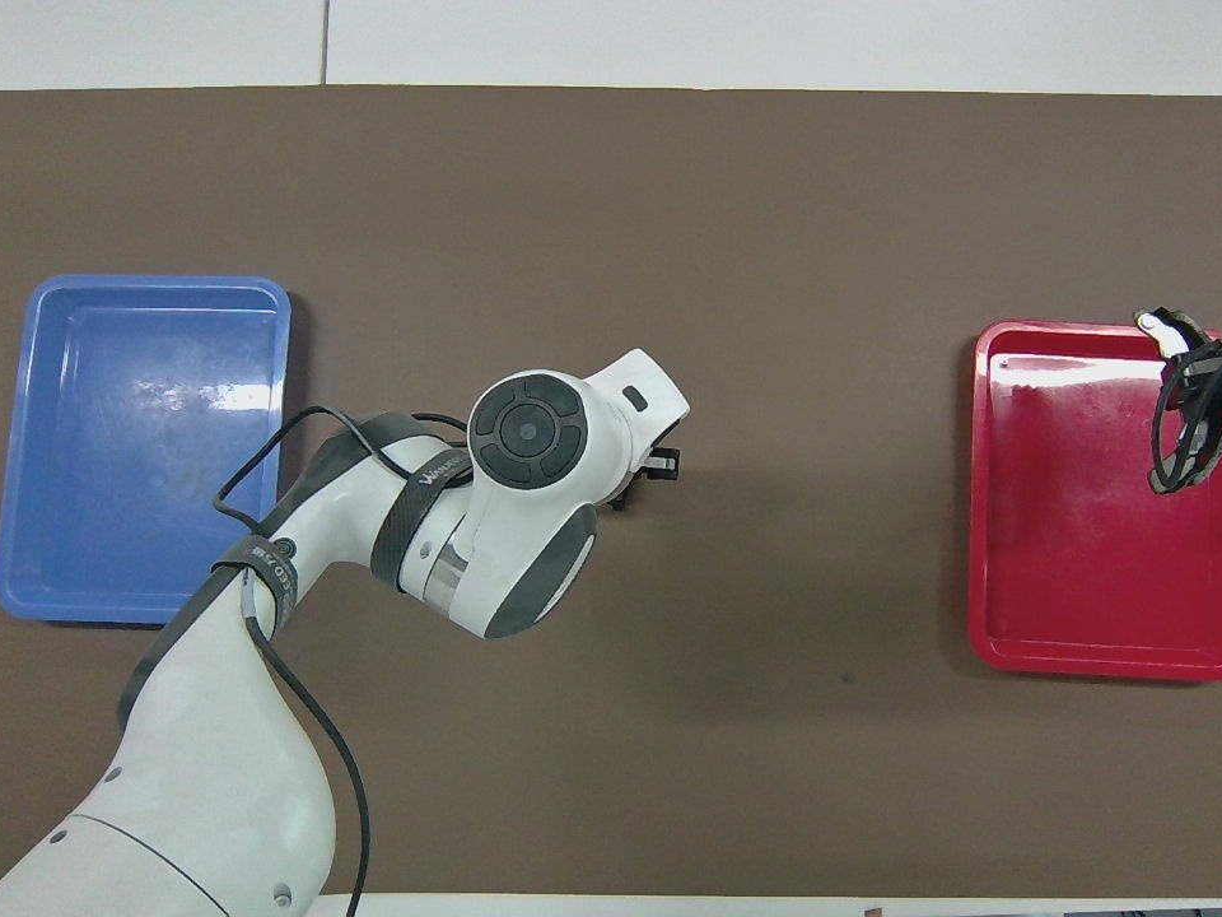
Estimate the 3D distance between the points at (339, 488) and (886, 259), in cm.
58.4
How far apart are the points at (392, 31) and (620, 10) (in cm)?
23.9
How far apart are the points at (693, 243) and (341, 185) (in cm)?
36.2
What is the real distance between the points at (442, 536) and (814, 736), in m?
0.458
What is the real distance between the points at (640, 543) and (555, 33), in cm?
53.8
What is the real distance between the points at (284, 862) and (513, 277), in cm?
61.7
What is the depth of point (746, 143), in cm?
88.9
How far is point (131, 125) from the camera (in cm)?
89.6
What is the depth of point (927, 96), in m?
0.897
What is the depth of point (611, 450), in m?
0.553
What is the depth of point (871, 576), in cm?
84.4
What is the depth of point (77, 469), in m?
0.851
